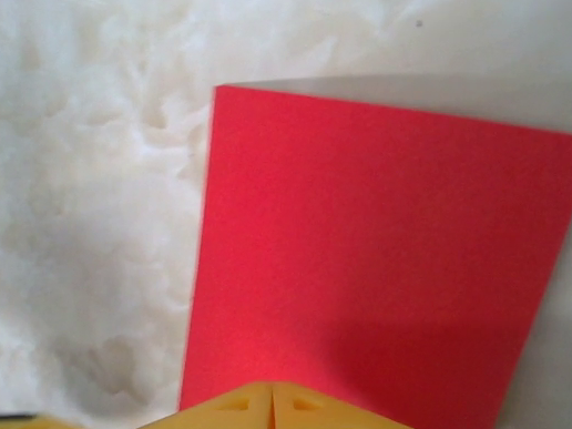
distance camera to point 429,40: 0.093 m
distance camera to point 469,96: 0.089 m
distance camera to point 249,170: 0.123 m
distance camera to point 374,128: 0.100 m
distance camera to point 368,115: 0.100 m
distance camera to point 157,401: 0.164 m
